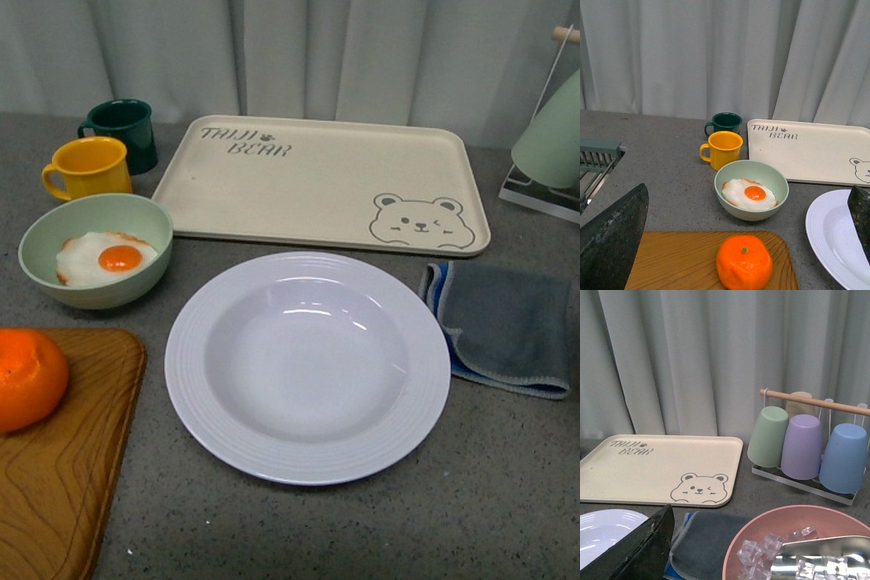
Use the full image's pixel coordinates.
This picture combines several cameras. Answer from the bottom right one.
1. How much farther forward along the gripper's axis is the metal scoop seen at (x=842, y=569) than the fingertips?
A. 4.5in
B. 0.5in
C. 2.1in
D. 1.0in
A
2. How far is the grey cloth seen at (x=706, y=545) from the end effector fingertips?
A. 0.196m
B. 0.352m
B
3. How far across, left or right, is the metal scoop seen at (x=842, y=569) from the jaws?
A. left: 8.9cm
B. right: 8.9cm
B
